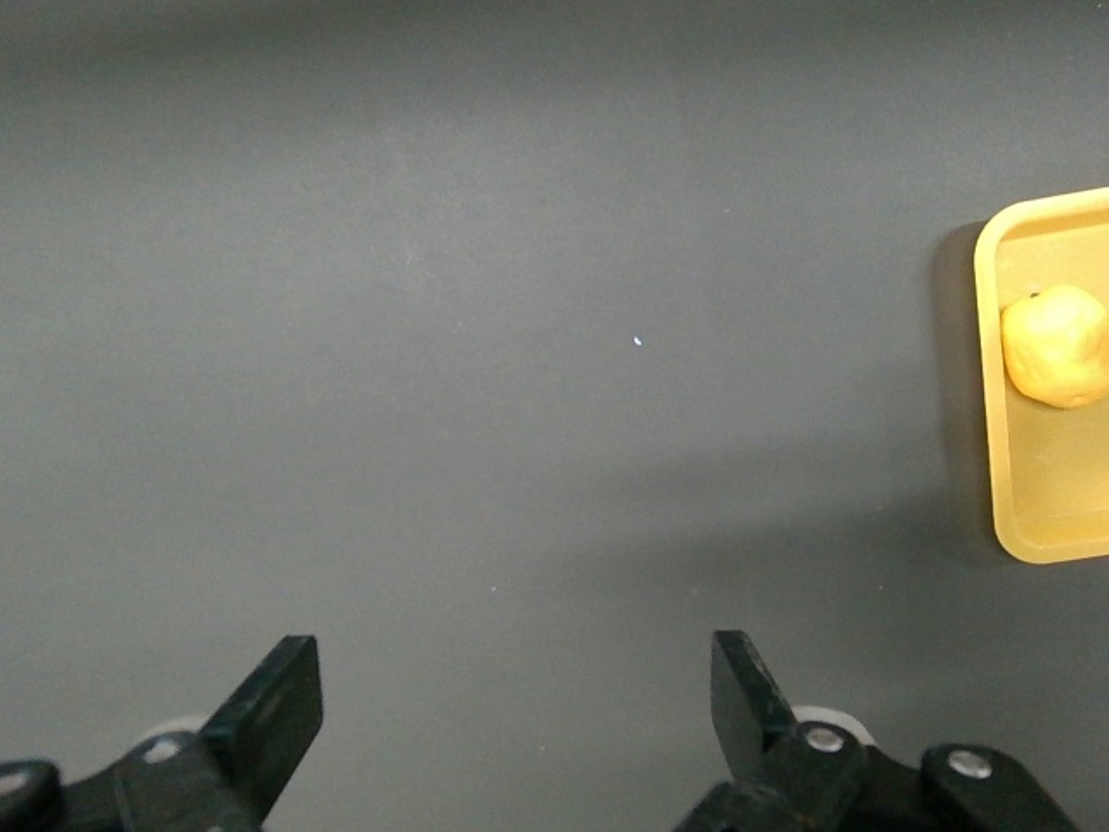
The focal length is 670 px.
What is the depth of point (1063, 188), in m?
0.481
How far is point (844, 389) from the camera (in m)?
0.502
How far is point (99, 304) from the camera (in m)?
0.509
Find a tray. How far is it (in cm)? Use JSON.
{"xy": [1040, 505], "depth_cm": 50.3}
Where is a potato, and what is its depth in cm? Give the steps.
Position in the image: (1057, 345)
Endpoints: (1054, 285), (1054, 406)
Apparent span = 406 - 285 = 121 px
Real span ≈ 8.4 cm
Distance from the camera = focal length * real span / apparent span = 670 * 8.4 / 121 = 46.5 cm
